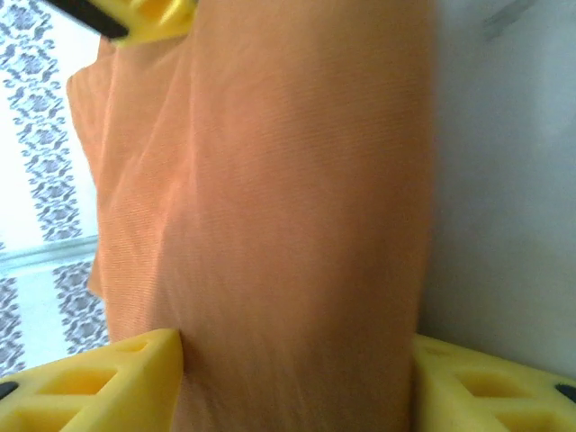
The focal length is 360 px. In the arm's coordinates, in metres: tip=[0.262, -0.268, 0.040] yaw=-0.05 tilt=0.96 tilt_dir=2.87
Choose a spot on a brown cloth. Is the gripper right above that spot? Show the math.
Brown cloth: pixel (237, 238)
Going straight down, the gripper lands at: (285, 348)
Offset right in the picture ~ -0.009 m
Offset up in the picture ~ 0.030 m
Picture right, in the arm's axes = (cos(yaw), sin(yaw)) = (cos(-0.05), sin(-0.05)) = (0.999, -0.050)
Picture up, in the arm's axes = (-sin(yaw), cos(yaw)) = (0.050, 0.999)
Move = offset right * picture right + offset up * picture up = -0.009 * (0.999, -0.050) + 0.030 * (0.050, 0.999) = (-0.007, 0.030) m
Goal = tip + move = (0.262, -0.268) + (-0.007, 0.030) = (0.255, -0.238) m
Distance to move = sqrt((-0.007)**2 + 0.030**2) = 0.031 m
Lined up (within 0.02 m)? 0.031 >= 0.02, so no
